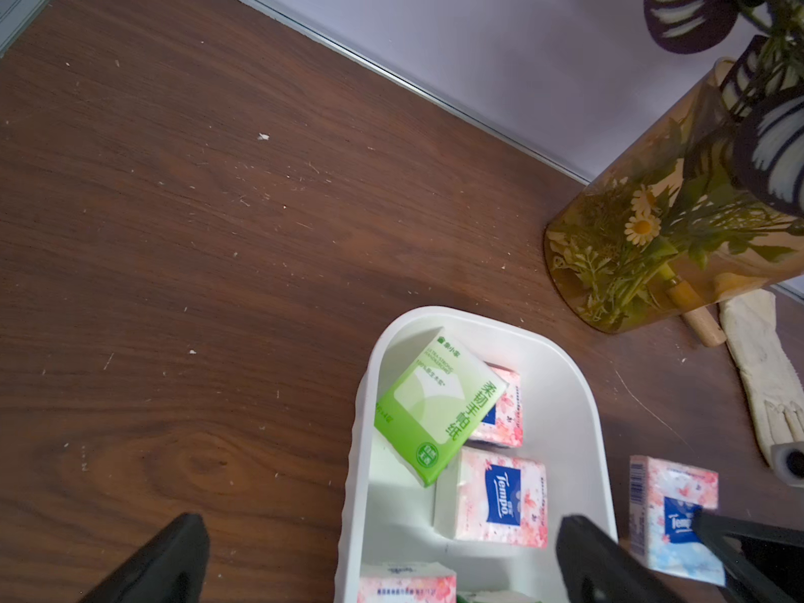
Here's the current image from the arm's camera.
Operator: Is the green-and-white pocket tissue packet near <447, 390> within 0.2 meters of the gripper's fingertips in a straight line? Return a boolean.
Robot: True
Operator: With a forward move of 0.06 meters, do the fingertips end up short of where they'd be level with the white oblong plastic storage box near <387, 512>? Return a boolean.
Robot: True
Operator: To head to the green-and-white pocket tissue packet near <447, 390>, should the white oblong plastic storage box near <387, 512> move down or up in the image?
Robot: Up.
